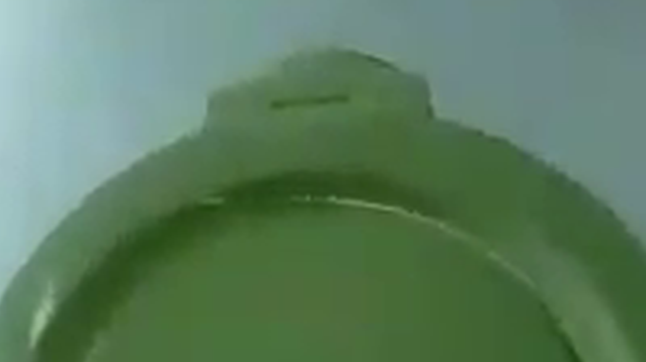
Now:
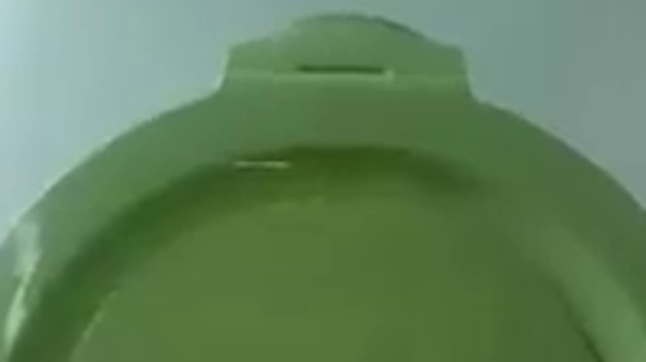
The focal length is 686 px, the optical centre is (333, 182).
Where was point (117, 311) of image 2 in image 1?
[120, 338]
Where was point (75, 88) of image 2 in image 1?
[87, 141]
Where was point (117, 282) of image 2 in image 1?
[119, 311]
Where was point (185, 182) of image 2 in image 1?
[176, 217]
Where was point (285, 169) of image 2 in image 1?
[266, 199]
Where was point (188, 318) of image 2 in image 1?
[184, 340]
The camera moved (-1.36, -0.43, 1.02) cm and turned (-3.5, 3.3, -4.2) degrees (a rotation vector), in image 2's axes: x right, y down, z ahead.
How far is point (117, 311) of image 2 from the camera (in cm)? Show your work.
In image 1: (120, 338)
Lens distortion: too large to triangulate
Estimated depth ≈ 13.0 cm
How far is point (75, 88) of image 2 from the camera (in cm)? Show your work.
In image 1: (87, 141)
Lens distortion: too large to triangulate
Estimated depth ≈ 23.2 cm
